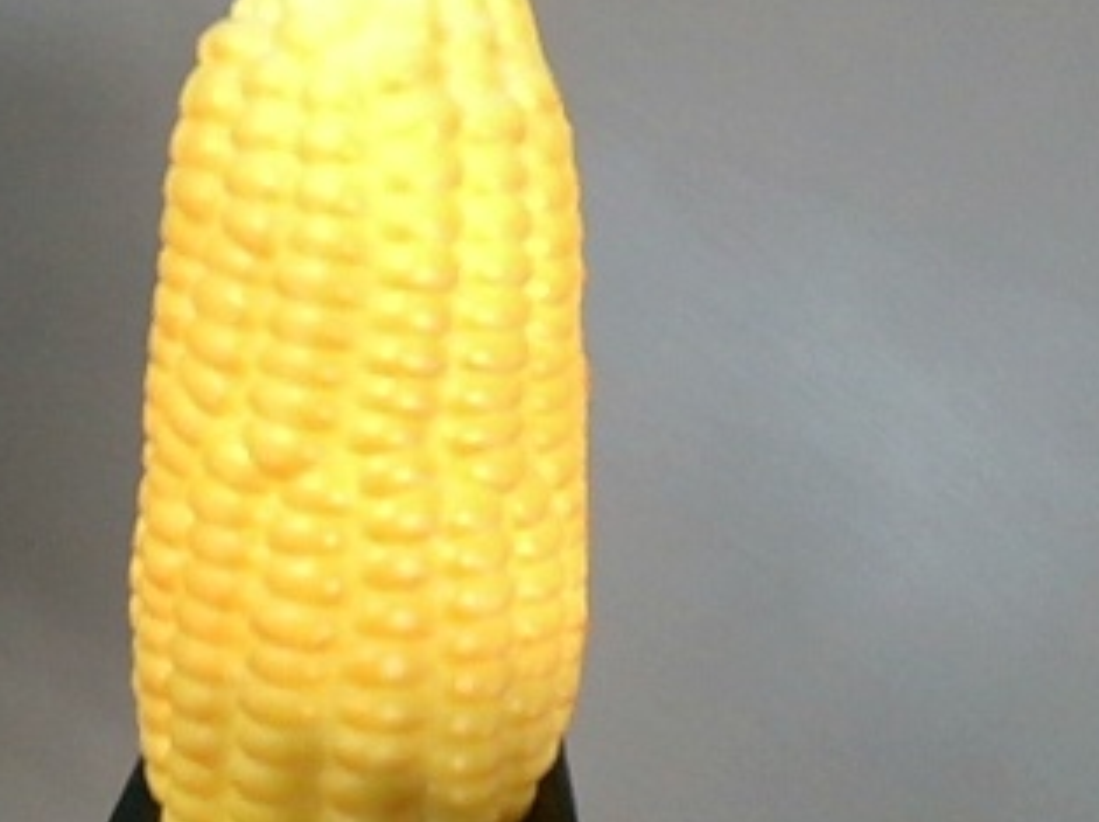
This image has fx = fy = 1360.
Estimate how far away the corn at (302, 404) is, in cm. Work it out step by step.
Physical size ~ 4.1 cm
Opposite edges: (148, 404), (586, 404)
Apparent size = 586 - 148 = 438 px
Depth = focal length * physical size / apparent size = 1360 * 4.1 / 438 = 12.7 cm
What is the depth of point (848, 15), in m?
0.331
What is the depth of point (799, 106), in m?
0.332
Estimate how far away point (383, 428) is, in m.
0.119
